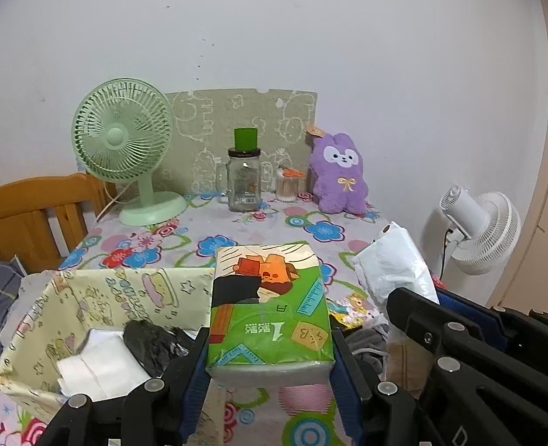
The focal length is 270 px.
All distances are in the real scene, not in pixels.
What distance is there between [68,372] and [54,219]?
740 mm

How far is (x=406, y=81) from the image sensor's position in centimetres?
63.9

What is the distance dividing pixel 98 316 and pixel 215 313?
24.2 cm

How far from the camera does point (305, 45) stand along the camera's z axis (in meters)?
0.586

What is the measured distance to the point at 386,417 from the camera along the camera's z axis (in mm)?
57

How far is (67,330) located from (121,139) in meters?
0.348

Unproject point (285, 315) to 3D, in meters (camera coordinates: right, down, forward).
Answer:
(0.005, 0.039, 0.109)

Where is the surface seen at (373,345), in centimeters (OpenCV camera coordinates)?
(10.6, 12.4, 24.6)

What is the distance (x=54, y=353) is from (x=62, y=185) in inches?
25.26

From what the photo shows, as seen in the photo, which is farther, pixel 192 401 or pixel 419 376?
pixel 419 376

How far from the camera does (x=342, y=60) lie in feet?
2.003

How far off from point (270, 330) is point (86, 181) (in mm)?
760

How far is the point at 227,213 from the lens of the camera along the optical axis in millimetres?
607

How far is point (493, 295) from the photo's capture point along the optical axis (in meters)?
1.009

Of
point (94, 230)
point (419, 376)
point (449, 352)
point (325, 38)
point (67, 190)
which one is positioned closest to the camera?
point (449, 352)

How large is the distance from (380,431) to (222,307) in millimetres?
82

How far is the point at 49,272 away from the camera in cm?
49.9

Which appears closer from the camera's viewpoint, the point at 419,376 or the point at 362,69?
the point at 419,376

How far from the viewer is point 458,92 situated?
0.647m

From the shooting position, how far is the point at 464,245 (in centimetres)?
68.5

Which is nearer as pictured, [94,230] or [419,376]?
[419,376]

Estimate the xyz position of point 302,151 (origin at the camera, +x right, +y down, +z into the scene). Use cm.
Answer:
(7.7, -19.8, 71.6)

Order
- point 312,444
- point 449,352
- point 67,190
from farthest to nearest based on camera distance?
point 67,190, point 312,444, point 449,352
